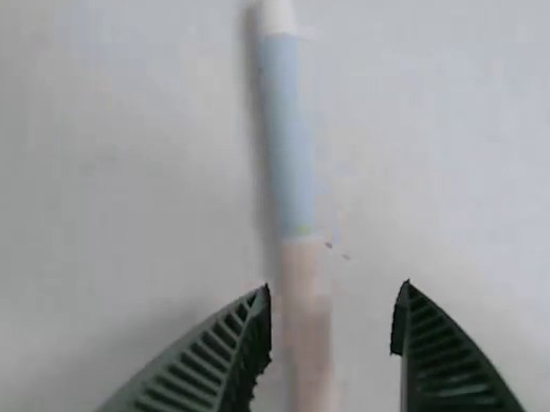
Prompt: depth from camera for the point at [176, 302]
A) 0.255 m
B) 0.143 m
C) 0.455 m
Response: B

Prompt: Relative to the point at [231, 318], how far back does the point at [502, 59] sit?
A) 0.066 m
B) 0.038 m
C) 0.116 m
D) 0.202 m
Response: B

Prompt: depth of the point at [52, 275]
A) 0.140 m
B) 0.293 m
C) 0.067 m
Response: A

Prompt: depth of the point at [345, 188]
A) 0.149 m
B) 0.094 m
Response: A

Prompt: Estimate depth: the point at [5, 262].
A) 0.142 m
B) 0.275 m
Response: A

Prompt: distance camera the point at [532, 19]
A) 0.075 m
B) 0.037 m
C) 0.018 m
D) 0.154 m
Response: D

